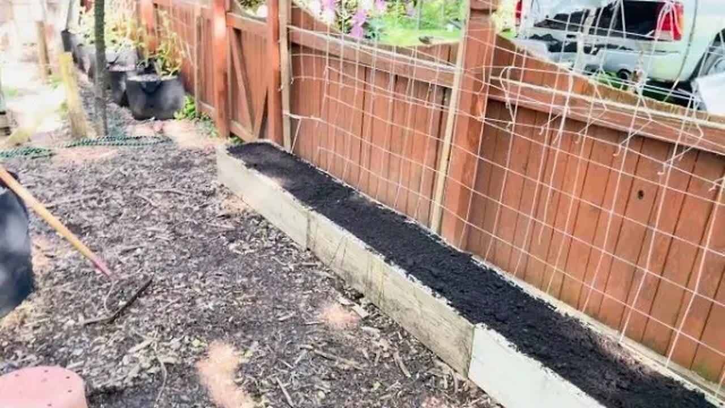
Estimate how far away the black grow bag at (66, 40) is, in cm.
984.4
